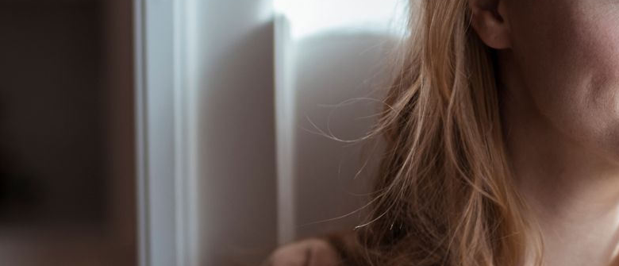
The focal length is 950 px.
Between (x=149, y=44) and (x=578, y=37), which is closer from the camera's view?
(x=578, y=37)

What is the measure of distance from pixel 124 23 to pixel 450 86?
1.80 metres

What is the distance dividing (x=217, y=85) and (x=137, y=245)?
0.18 metres

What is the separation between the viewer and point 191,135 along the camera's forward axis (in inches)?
39.5

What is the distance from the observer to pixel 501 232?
0.88 metres

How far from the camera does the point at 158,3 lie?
980 mm

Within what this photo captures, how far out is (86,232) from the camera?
2.86m

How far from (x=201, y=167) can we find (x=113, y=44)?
1.88 metres

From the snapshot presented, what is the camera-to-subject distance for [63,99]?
11.0 feet

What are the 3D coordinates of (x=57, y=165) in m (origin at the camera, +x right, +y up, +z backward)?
(-0.86, -0.11, -3.37)

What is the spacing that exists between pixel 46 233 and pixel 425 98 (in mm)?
2193

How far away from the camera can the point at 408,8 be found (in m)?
0.92

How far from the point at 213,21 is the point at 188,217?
0.21 meters

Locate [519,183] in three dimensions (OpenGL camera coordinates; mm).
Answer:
(198, -48, -892)

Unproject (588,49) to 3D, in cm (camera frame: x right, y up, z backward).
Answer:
(22, 7, -75)

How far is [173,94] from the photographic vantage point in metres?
0.99

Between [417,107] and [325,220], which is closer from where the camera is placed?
[417,107]

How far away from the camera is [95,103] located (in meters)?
3.37

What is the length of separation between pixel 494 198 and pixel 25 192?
269 cm

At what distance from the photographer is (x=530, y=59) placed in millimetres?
806

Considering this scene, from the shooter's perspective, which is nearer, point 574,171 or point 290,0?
point 574,171
